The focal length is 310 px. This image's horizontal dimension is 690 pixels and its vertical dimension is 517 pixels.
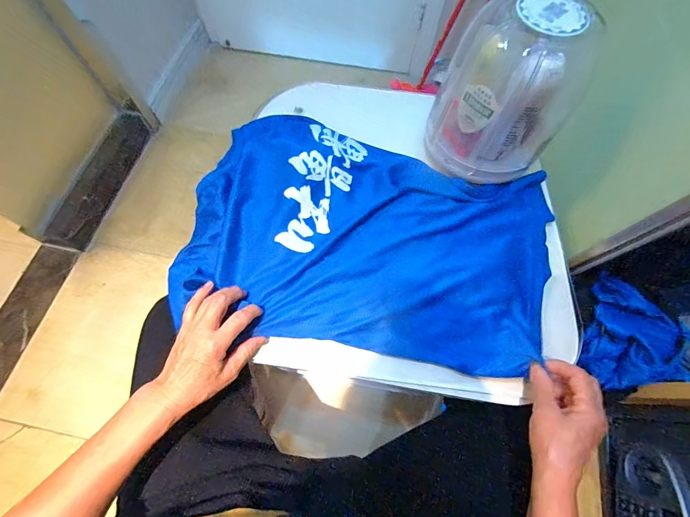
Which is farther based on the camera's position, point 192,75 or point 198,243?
point 192,75

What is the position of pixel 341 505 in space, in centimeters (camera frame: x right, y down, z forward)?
(-0.4, 32.9, 41.7)

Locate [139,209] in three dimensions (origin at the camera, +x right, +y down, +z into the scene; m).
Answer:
(-0.601, -0.145, 0.918)

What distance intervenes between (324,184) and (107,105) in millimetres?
798

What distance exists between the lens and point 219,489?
0.375 metres

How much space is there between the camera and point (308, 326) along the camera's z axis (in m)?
0.407

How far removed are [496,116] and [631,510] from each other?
1.829 feet

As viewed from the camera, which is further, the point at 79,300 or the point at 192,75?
the point at 192,75

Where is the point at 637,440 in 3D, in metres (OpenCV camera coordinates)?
(0.407, 0.254, 0.436)

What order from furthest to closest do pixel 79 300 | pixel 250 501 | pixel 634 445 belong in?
pixel 79 300
pixel 634 445
pixel 250 501

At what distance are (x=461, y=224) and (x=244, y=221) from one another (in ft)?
1.015

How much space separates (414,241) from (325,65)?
1.073 metres

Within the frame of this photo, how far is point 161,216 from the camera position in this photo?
3.128ft

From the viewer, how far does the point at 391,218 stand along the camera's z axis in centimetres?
45.9

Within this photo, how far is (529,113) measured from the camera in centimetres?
40.2

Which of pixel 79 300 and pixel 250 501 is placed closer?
pixel 250 501

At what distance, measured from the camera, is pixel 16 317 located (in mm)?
802

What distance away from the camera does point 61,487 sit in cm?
27.4

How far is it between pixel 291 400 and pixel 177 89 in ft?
3.353

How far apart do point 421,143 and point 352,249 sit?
0.699ft

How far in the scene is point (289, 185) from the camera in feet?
1.482

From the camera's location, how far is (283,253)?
434mm

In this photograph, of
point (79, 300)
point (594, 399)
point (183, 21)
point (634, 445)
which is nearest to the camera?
point (594, 399)
